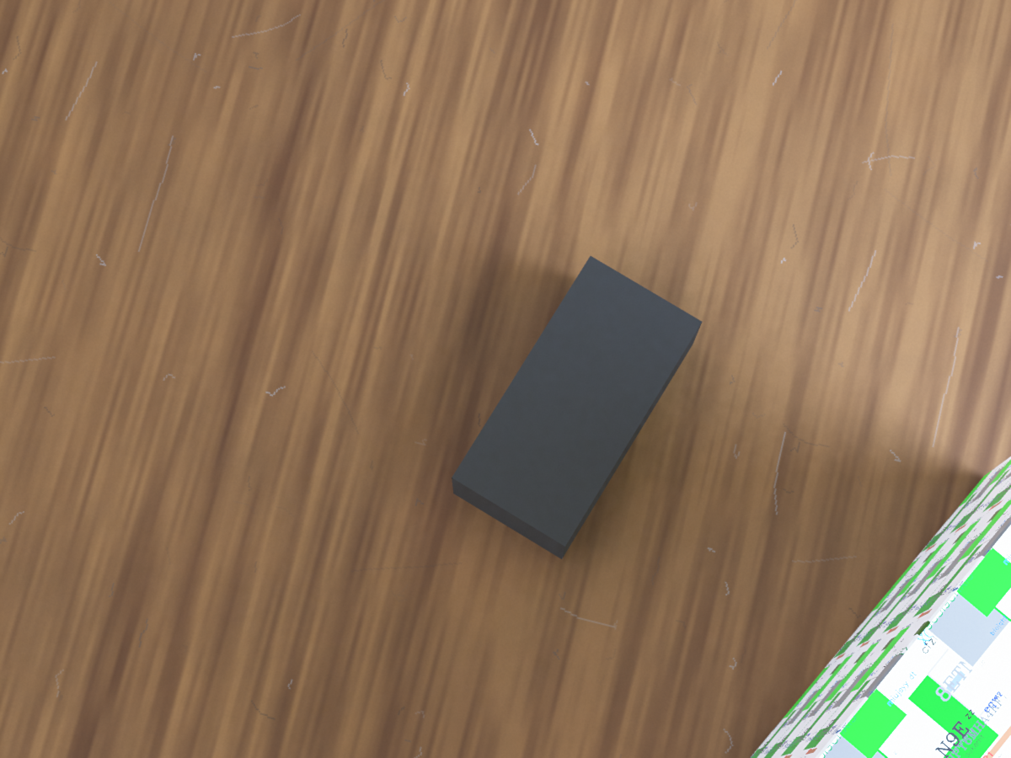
distance from the block at (x=575, y=407) to pixel (x=497, y=475), in mm?
Answer:
Somewhere around 39mm.
How far does the block at (x=575, y=407) lie from the point of view of this shot, in mm?
Answer:
About 814mm from the camera.
How far off is pixel (x=794, y=754) from whoever took this picture, in mm?
Answer:
Pixel (x=794, y=754) sits about 683mm away.
